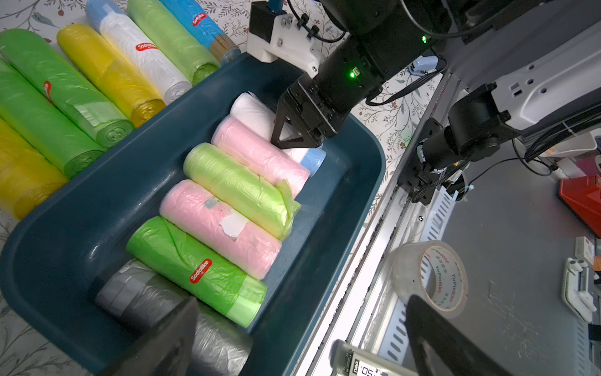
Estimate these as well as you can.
1. Which half of the frame is the better place to drop a tool that must not touch the grey roll at (146, 300), left or right?
Right.
2. Which direction in the camera image, left or right, would you advise sending the gripper so it ends up nearer the grey roll at (146, 300)?
Left.
